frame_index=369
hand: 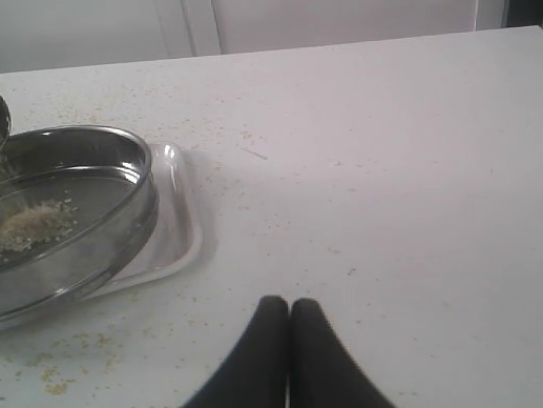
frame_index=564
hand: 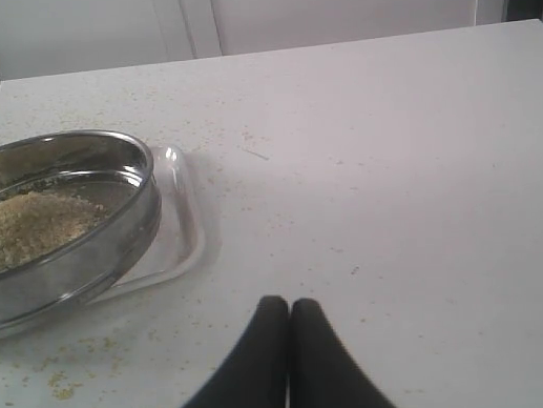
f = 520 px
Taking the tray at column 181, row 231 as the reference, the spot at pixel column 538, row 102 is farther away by 7.5cm.
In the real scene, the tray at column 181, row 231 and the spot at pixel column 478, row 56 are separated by 40.1cm, point to point.
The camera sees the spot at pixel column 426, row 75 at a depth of 56.7cm.
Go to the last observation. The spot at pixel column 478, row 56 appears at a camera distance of 58.5cm.
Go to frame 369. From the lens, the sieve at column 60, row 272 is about 32.8cm away.
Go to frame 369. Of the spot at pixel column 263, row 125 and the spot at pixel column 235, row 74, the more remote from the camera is the spot at pixel column 235, row 74.
